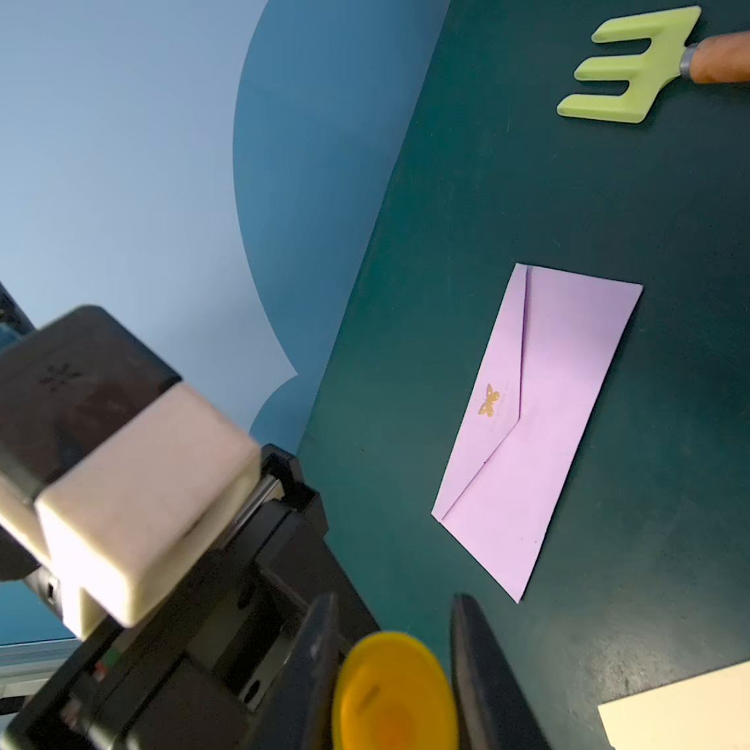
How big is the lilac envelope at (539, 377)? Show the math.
Actual size: about 22.0 cm
Edge pixels: (471, 553), (579, 274)
Size in pixels = sqrt((579 - 471)^2 + (553 - 274)^2) = 299 px
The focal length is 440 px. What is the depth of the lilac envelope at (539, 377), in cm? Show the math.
Distance from the camera = focal length * actual size / size in pixels = 440 * 22.0 / 299 = 32.4 cm
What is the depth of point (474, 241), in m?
0.434
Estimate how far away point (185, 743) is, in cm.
11.2
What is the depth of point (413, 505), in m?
0.432
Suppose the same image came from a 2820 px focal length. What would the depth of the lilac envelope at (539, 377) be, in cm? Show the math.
Distance from the camera = focal length * actual size / size in pixels = 2820 * 22.0 / 299 = 207.5 cm
